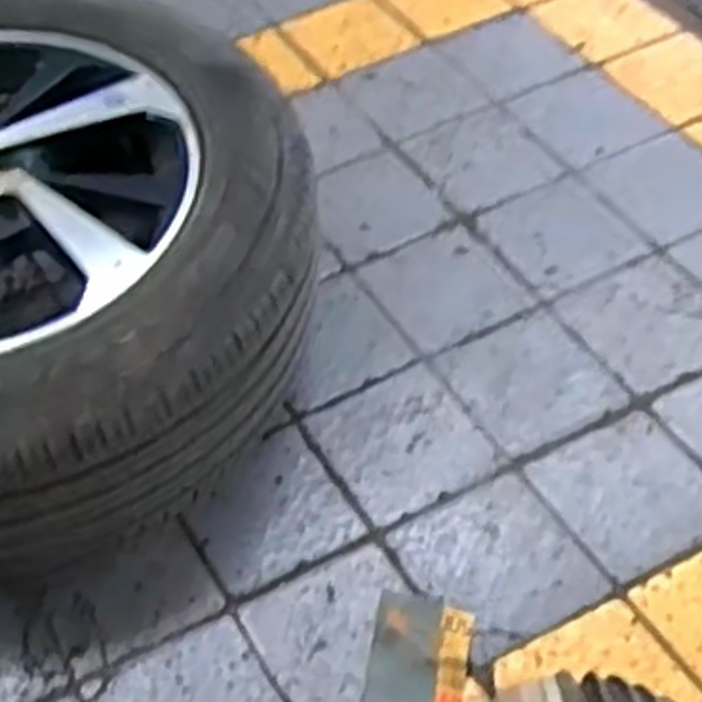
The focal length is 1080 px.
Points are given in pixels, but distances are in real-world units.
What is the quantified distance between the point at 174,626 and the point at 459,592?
0.257 m

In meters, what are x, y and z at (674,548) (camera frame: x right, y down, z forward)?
(0.287, 0.180, 1.015)

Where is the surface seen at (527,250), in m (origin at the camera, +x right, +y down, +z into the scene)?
(0.193, -0.111, 1.248)

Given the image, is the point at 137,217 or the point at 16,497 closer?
the point at 16,497

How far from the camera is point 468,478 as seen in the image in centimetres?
106.0

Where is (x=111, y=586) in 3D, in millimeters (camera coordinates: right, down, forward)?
(-219, 215, 962)

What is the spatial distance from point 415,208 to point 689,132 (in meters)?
0.353

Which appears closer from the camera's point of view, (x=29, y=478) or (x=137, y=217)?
(x=29, y=478)

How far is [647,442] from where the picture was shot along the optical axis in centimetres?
108.3

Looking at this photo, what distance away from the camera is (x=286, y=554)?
99.6cm

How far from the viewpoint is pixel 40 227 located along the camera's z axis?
0.986 m

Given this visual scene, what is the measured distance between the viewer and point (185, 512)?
3.299ft

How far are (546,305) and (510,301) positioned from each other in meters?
0.038

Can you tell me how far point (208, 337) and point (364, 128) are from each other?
574 millimetres

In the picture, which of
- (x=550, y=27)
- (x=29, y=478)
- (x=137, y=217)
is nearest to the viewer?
(x=29, y=478)

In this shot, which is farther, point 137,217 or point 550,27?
point 550,27

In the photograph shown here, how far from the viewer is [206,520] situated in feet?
3.320

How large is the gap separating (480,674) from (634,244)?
0.542 meters

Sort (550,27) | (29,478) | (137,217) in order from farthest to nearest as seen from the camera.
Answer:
(550,27) > (137,217) > (29,478)

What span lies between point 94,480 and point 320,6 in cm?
92.5

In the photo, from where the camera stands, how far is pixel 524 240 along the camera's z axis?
125.7cm

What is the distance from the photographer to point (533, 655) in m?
0.948

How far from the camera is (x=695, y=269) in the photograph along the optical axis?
1227 millimetres
